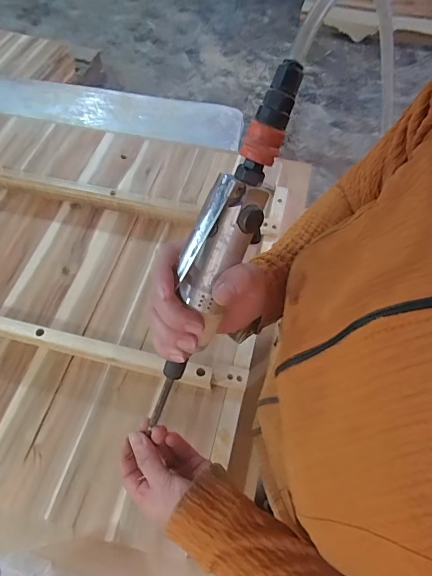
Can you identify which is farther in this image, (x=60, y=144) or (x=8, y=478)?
(x=60, y=144)

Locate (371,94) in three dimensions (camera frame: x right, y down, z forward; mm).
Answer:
(871, -1084, 2224)

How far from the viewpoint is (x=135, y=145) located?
0.857m

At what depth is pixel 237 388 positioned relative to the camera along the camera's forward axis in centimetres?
56.7

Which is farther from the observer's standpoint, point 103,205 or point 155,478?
point 103,205

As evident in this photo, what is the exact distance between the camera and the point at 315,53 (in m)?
2.375

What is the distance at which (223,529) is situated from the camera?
0.330 meters

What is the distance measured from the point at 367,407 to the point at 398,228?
0.114 m

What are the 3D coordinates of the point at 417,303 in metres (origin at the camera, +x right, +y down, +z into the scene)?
(0.108, 0.008, 0.212)

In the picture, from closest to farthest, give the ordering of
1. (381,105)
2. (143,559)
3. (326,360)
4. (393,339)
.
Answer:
1. (393,339)
2. (326,360)
3. (143,559)
4. (381,105)

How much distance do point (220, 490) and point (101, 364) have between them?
31.3cm

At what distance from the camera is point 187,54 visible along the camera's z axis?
8.075 feet

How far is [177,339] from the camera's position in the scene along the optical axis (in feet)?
0.982

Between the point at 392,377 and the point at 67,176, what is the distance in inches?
32.05

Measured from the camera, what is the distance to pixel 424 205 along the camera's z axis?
24.1cm

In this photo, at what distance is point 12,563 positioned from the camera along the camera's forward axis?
410mm

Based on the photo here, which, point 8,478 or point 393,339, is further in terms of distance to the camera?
point 8,478

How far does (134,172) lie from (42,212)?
0.195m

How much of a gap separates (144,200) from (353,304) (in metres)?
0.556

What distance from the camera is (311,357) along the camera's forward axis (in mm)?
269

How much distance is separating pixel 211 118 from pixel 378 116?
1426mm

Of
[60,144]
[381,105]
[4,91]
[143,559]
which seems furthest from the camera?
[381,105]

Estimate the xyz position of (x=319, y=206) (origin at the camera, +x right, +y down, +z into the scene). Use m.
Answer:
(0.114, -0.090, 0.436)
